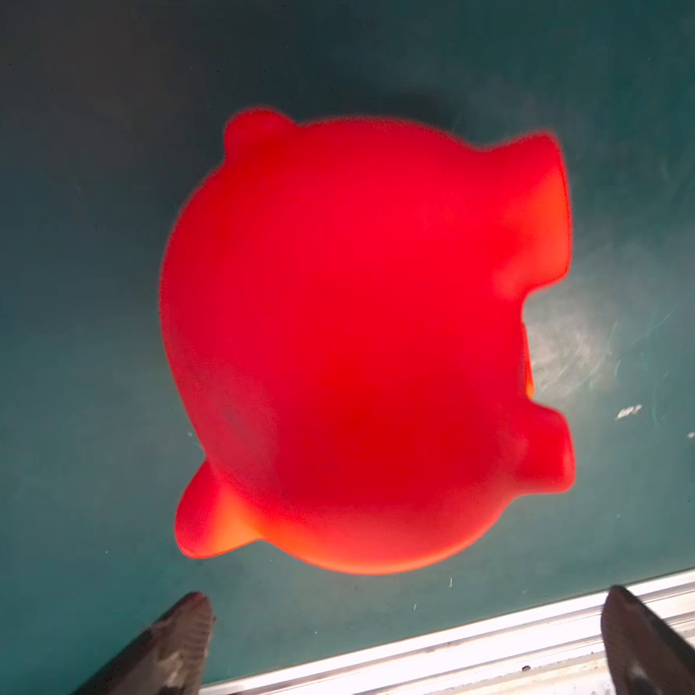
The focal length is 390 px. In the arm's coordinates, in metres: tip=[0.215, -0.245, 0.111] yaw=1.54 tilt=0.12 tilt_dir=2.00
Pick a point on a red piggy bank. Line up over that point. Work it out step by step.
Red piggy bank: pixel (365, 244)
Going straight down, the gripper lands at: (381, 383)
Offset right in the picture ≈ -0.006 m
Offset up in the picture ≈ 0.074 m
Picture right, in the arm's axes = (cos(yaw), sin(yaw)) = (cos(1.54), sin(1.54)) = (0.031, 1.000)
Picture up, in the arm's axes = (-sin(yaw), cos(yaw)) = (-1.000, 0.031)
Move = offset right * picture right + offset up * picture up = -0.006 * (0.031, 1.000) + 0.074 * (-1.000, 0.031) = (-0.074, -0.004) m
Target = tip + move = (0.215, -0.245) + (-0.074, -0.004) = (0.141, -0.249) m
Length of the move = sqrt((-0.074)^2 + (-0.004)^2) = 0.074 m
Already lined up (within 0.02 m)? 0.074 >= 0.02, so no
